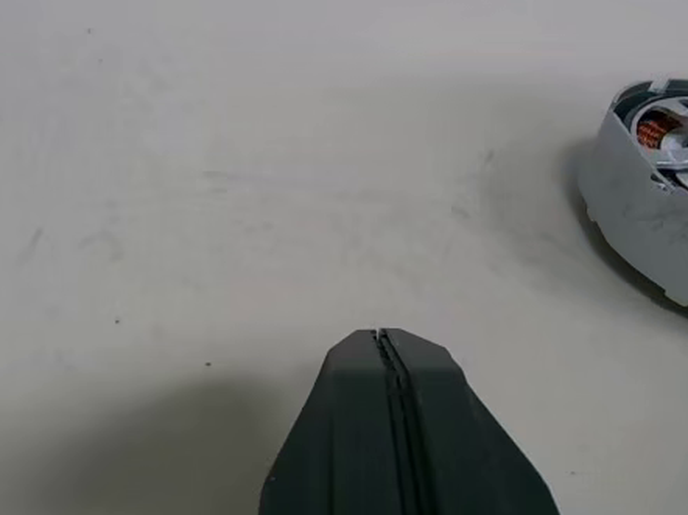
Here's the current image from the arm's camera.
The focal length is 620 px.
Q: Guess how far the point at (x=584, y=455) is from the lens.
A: Approximately 0.12 metres.
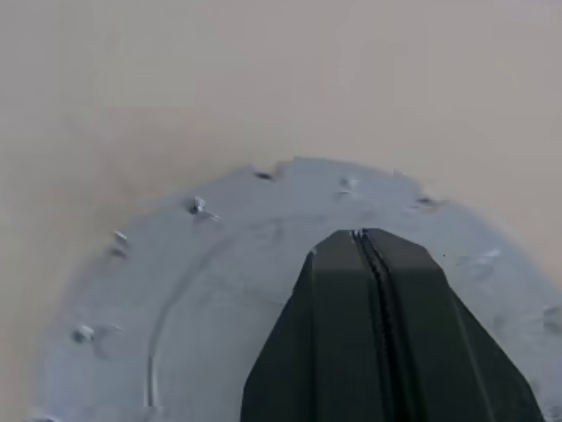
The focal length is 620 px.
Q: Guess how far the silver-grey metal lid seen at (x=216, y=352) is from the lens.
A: Approximately 0.09 metres.
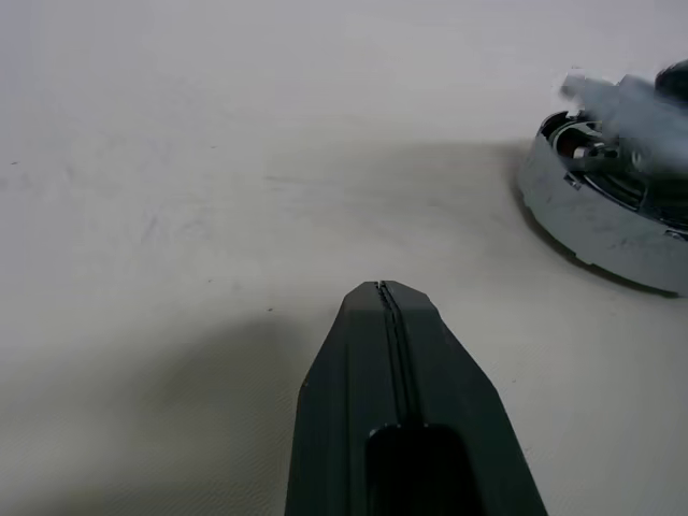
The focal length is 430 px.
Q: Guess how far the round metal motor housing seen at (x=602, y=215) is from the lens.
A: Approximately 0.15 metres.
